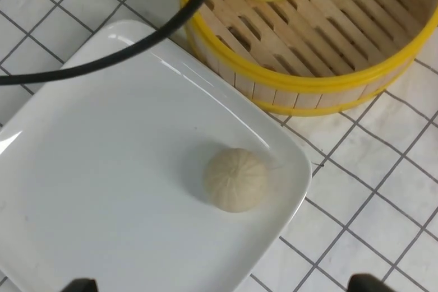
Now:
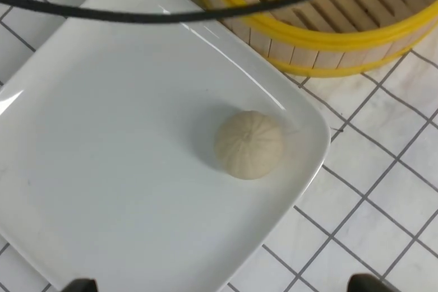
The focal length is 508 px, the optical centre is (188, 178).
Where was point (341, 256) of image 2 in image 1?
[325, 284]
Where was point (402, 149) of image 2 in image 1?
[379, 182]
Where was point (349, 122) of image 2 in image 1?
[329, 157]
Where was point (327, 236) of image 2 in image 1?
[311, 265]
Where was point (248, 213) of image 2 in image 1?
[236, 244]
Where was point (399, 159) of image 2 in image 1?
[376, 191]
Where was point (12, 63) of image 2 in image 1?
[11, 105]
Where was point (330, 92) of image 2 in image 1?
[311, 130]
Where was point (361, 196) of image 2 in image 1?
[342, 226]
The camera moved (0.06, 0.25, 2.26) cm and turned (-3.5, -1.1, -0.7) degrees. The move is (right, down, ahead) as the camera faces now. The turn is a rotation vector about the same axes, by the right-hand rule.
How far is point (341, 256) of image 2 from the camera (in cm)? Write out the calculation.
Same point in image 1: (325, 284)
Lens distortion: small
Without the rotation = (325, 284) rotated by (3.5, 1.1, 0.7) degrees = (333, 254)
Shift in x = 333 − 341 = -8 px, too small to triangulate
Depth ≈ 38.6 cm
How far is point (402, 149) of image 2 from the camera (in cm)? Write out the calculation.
Same point in image 1: (379, 182)
Lens distortion: small
Without the rotation = (379, 182) rotated by (3.5, 1.1, 0.7) degrees = (391, 153)
Shift in x = 391 − 402 = -11 px
Pixels from centre = 391 − 188 = 203 px
Depth = (focal length × move right − pixels from centre × move ahead) ÷ shift = (508 × 0.06 − 203 × 2.26) ÷ (-11) = (30.48 − 458.78) ÷ (-11) = -428.3 ÷ (-11) = 38.9 cm
